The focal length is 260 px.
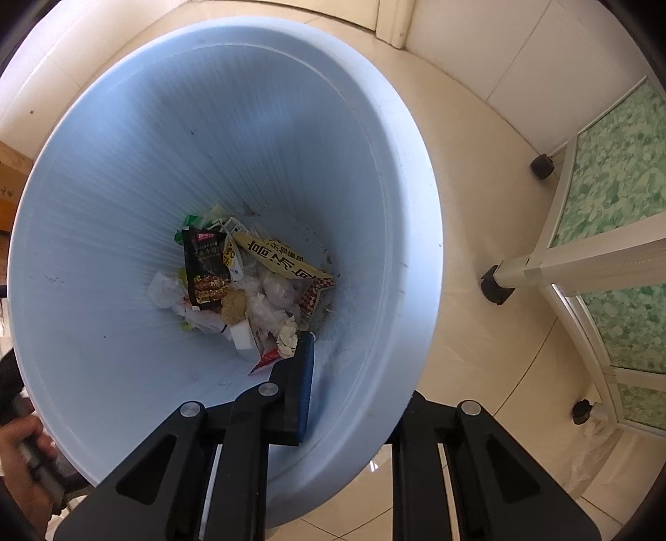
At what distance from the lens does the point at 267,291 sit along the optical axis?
22.4cm

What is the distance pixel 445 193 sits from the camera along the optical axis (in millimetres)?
320

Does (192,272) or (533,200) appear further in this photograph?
(533,200)

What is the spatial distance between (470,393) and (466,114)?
45.7cm

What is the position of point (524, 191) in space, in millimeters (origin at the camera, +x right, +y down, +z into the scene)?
(330, -138, 316)

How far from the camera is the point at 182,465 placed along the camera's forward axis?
1.70 inches

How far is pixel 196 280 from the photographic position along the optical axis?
0.694ft

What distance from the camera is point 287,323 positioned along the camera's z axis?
225 mm

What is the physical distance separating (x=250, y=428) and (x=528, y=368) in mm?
382

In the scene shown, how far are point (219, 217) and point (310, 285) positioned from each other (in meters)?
0.105

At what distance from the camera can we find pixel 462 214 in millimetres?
315

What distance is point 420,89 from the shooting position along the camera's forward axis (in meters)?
0.363

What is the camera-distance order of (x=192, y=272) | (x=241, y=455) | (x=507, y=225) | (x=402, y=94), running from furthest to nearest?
(x=402, y=94)
(x=507, y=225)
(x=192, y=272)
(x=241, y=455)

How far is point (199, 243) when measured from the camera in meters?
0.210

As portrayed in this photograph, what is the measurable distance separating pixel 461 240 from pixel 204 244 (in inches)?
12.04

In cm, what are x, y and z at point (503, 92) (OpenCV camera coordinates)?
(32.1, -32.9, 29.0)

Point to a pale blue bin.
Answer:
(124, 166)

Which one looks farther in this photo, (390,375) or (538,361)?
(538,361)
